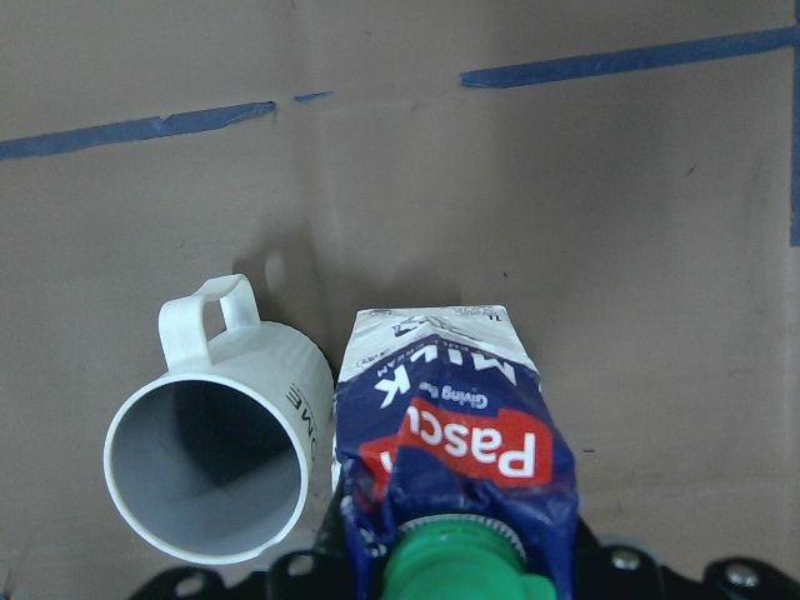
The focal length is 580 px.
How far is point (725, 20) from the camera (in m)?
0.279
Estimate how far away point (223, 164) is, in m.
0.299
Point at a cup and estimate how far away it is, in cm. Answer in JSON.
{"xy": [209, 453], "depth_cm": 30.2}
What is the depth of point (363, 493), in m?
0.131
